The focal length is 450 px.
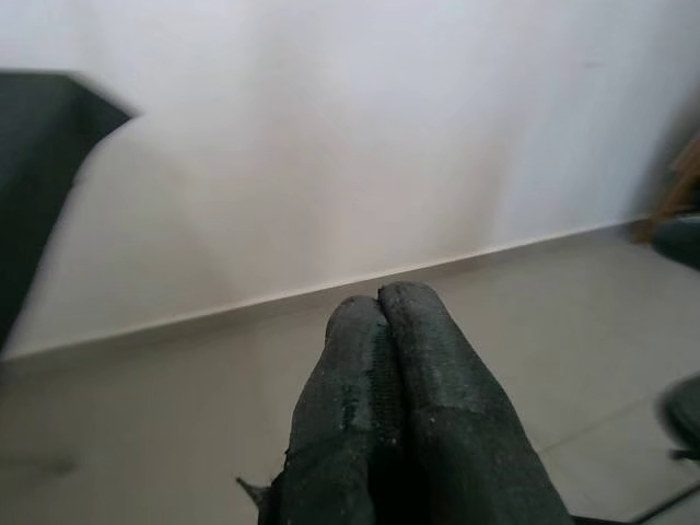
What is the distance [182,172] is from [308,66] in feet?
1.05

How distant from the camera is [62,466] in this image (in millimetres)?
835

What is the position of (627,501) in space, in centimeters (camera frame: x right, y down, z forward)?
(50.9, 44.3, 82.0)

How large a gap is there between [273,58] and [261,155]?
18.6 cm

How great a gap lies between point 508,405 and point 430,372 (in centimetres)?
1.2

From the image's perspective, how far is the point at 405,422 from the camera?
2.49 inches

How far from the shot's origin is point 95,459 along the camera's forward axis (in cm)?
84.9

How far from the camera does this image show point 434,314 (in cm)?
7.9

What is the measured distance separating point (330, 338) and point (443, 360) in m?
0.02

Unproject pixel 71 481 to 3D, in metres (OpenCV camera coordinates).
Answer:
(-0.523, 0.406, 0.820)

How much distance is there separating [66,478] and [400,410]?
3.304ft

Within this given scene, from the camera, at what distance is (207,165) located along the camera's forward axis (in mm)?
873

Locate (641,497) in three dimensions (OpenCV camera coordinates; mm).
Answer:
(540, 439, 828)

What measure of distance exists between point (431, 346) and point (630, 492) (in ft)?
3.31

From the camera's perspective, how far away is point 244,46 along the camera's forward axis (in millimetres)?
793

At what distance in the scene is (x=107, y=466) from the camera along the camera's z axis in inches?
33.28

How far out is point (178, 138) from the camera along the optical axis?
830 millimetres

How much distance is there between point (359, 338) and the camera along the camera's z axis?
2.88 inches

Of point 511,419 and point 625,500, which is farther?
point 625,500
